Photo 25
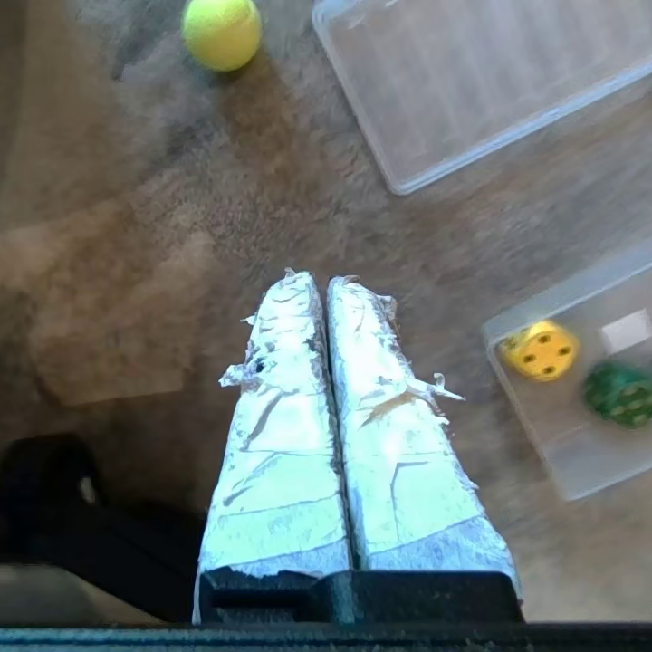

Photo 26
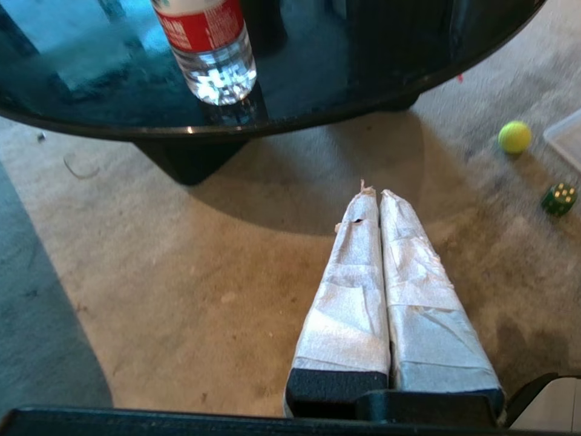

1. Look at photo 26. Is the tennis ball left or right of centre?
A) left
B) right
B
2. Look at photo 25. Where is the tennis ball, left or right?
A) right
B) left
B
